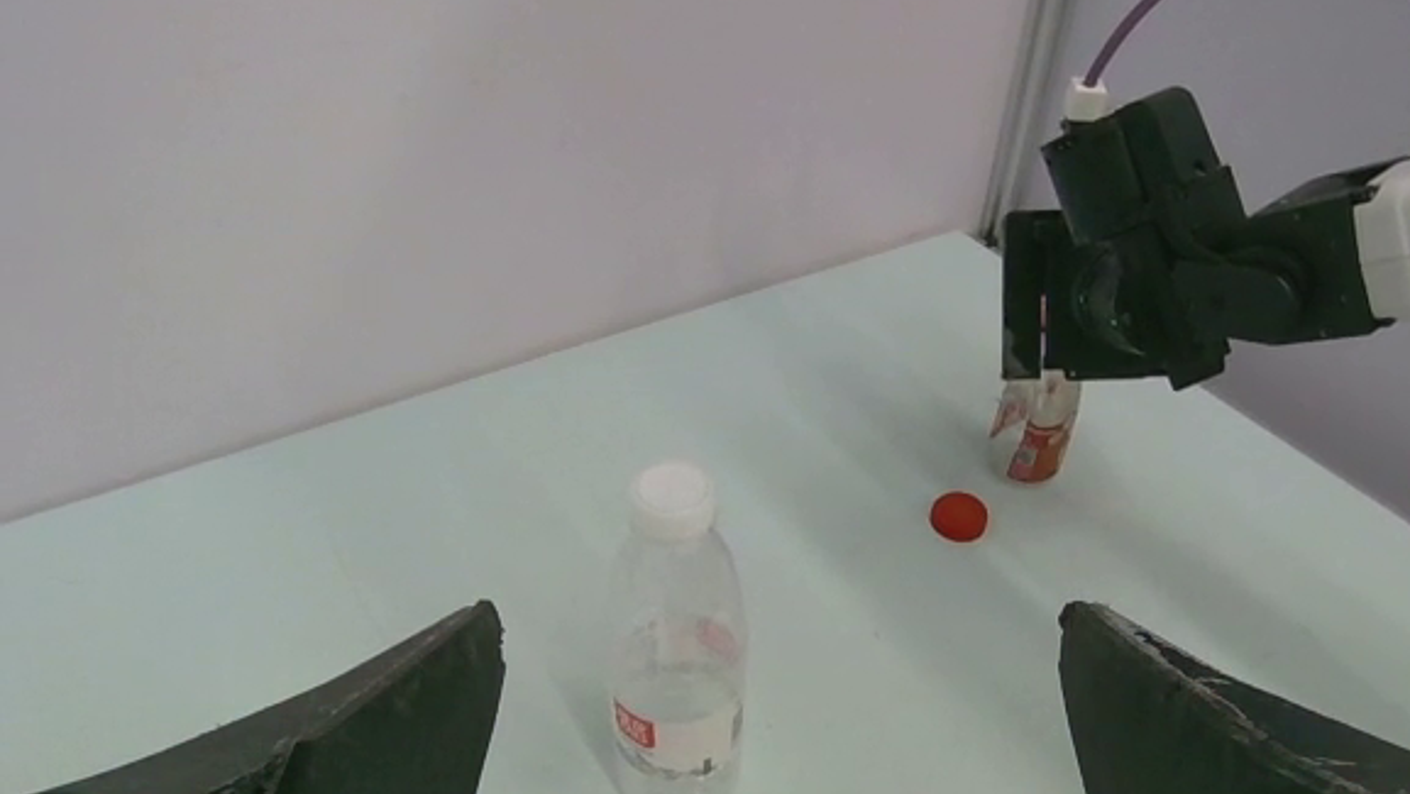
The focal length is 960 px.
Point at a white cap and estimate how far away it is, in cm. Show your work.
Location: (670, 494)
Edges: (631, 502), (714, 502)
Apparent span = 714 - 631 = 83 px
Physical span: about 3.2 cm
Depth = focal length * physical span / apparent span = 960 * 3.2 / 83 = 37.0 cm
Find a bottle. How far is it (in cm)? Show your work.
Location: (680, 636)
Edges: (612, 643), (746, 643)
Apparent span = 746 - 612 = 134 px
Physical span: about 5.9 cm
Depth = focal length * physical span / apparent span = 960 * 5.9 / 134 = 42.3 cm
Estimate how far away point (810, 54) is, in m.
0.77
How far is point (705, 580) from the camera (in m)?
0.39
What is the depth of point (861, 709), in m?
0.57
